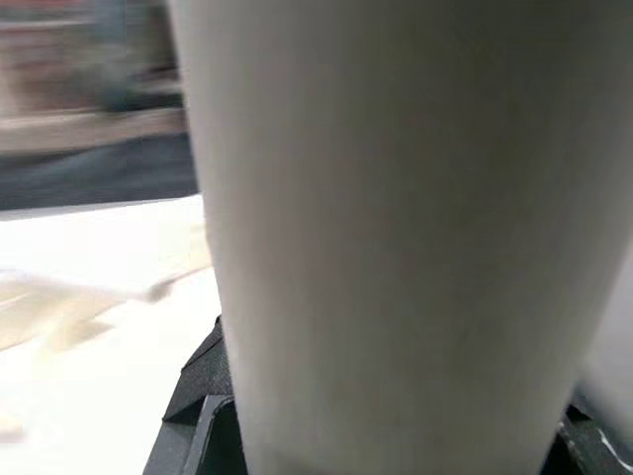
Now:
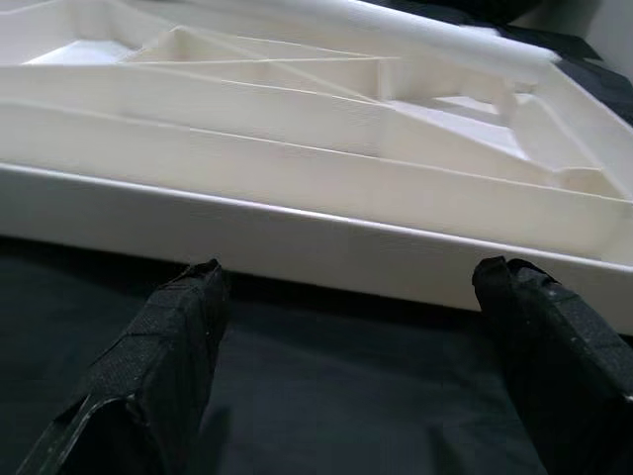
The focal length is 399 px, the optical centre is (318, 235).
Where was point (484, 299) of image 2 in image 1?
on the gripper
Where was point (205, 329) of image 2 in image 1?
on the gripper
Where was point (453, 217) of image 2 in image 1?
out of view
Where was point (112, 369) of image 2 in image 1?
on the gripper
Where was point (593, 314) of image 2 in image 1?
on the gripper
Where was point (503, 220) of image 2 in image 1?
out of view
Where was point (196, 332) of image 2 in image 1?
on the gripper
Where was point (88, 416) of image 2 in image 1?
on the gripper
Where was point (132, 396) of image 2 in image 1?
on the gripper
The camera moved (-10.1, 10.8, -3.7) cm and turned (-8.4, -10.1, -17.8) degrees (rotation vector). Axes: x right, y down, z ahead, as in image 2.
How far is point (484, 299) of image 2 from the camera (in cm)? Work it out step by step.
Match in image 1: it moves with the camera, so can't triangulate
Estimated depth ≈ 9.8 cm
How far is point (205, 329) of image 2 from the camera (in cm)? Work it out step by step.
Match in image 1: it moves with the camera, so can't triangulate
Estimated depth ≈ 8.4 cm
